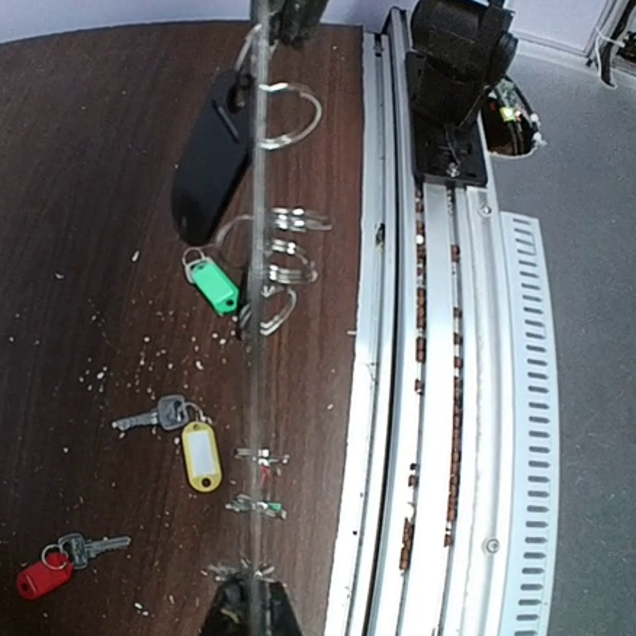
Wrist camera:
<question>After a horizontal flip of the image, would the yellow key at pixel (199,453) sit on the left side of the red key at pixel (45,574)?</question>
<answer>yes</answer>
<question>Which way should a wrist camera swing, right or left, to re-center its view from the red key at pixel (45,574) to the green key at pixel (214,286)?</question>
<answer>right</answer>
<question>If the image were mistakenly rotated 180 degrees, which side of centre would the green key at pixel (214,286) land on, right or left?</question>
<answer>right</answer>
